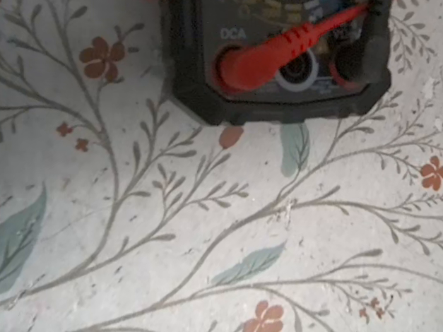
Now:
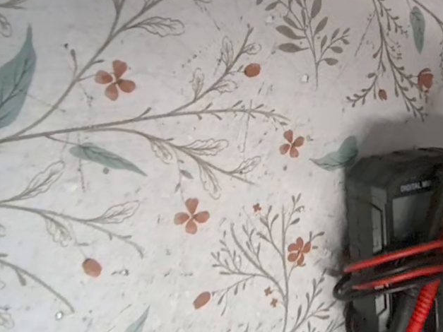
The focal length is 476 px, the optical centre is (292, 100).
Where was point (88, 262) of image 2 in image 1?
out of view
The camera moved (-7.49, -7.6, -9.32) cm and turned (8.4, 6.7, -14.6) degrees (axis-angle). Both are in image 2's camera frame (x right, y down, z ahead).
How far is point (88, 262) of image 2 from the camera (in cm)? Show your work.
In image 1: out of view, so can't triangulate
Estimated depth ≈ 18.6 cm
